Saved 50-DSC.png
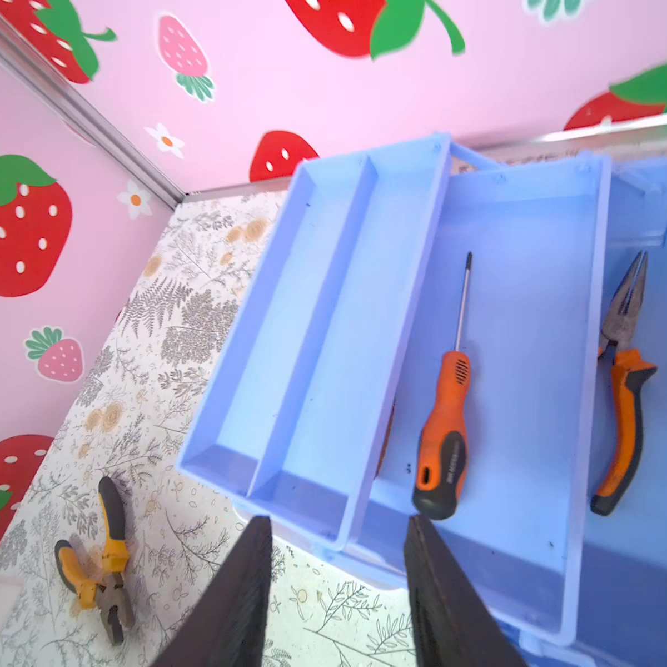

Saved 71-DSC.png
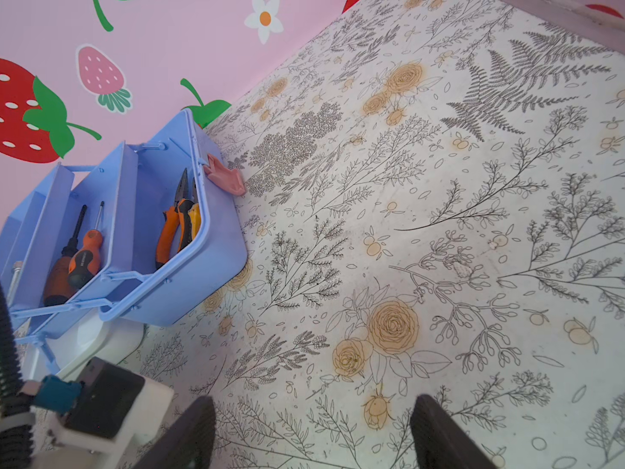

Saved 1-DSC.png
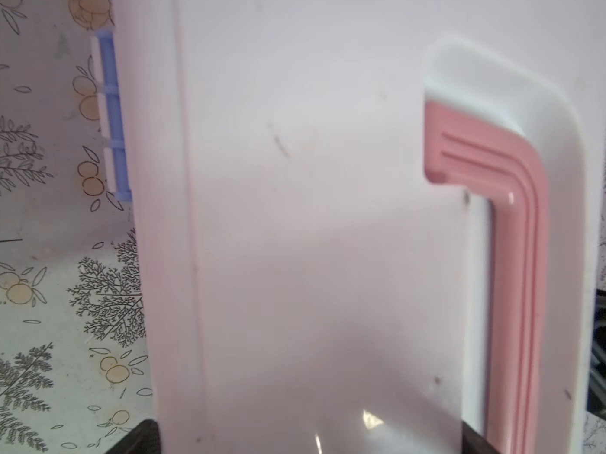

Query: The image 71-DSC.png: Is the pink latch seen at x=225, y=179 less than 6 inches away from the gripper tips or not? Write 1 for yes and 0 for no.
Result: 0
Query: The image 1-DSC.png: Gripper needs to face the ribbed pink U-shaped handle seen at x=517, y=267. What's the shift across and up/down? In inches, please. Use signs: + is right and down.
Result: 2.5, -2.0
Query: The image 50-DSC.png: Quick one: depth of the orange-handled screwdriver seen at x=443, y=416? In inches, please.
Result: 7.8
